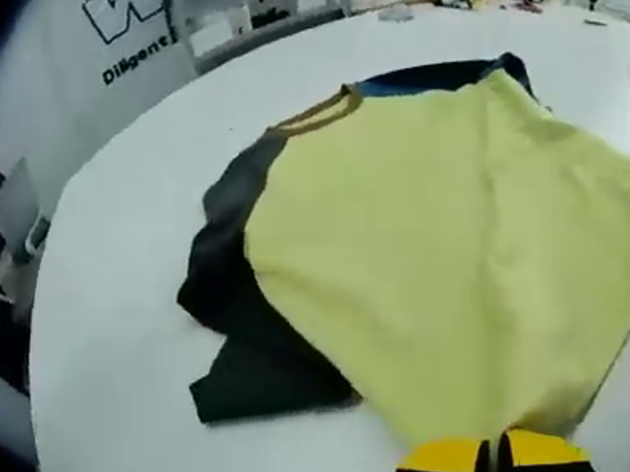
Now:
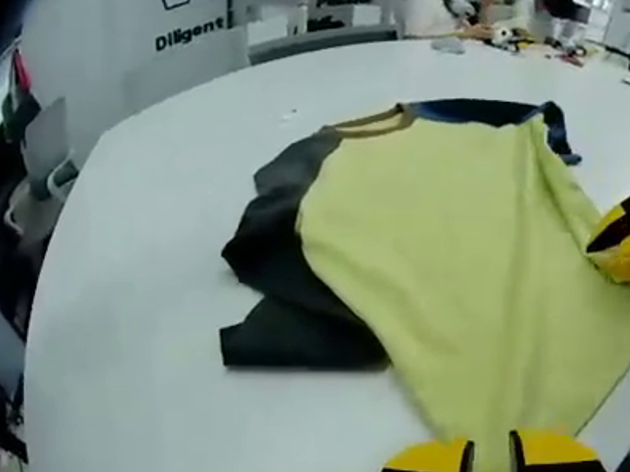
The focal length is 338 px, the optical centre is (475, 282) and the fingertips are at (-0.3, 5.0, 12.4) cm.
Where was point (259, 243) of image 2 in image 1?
[214, 279]
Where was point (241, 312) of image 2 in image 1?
[206, 363]
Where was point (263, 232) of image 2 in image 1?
[215, 267]
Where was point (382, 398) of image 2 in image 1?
[354, 431]
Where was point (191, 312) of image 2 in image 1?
[160, 371]
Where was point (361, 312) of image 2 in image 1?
[319, 338]
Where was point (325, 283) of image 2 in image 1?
[279, 312]
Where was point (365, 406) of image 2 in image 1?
[340, 442]
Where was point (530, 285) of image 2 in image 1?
[507, 262]
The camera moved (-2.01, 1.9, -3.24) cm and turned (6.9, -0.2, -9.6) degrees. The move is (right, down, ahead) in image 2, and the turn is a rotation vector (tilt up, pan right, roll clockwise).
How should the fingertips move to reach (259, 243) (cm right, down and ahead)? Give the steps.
Same point in image 1: (214, 279)
Lens distortion: too large to triangulate
Estimated depth ≈ 21.6 cm
Right of the camera ≈ -16.3 cm
Down from the camera ≈ -2.9 cm
From the fingertips = (right, down, depth) - fingertips = (-16.3, -2.9, 21.6) - (-0.3, 5.0, 12.4) = (-16.0, -7.9, 9.2) cm
Between the fingers? no
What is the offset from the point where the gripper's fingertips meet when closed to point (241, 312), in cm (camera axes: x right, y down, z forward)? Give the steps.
Same point in image 1: (206, 363)
Lens distortion: too large to triangulate
Estimated depth ≈ 19.4 cm
Right of the camera ≈ -16.4 cm
Down from the camera ≈ 2.1 cm
From the fingertips = (right, down, depth) - fingertips = (-16.4, 2.1, 19.4) - (-0.3, 5.0, 12.4) = (-16.1, -2.9, 7.0) cm
Between the fingers? no
